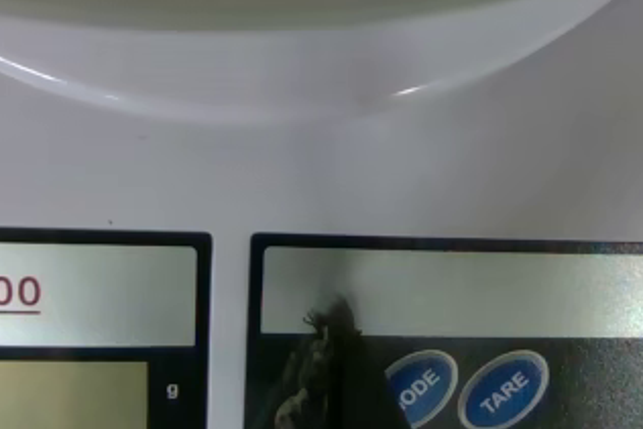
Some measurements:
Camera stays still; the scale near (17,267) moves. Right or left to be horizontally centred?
right
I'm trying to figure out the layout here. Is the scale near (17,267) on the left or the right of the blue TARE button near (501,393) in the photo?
left
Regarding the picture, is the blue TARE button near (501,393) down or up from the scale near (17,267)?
down
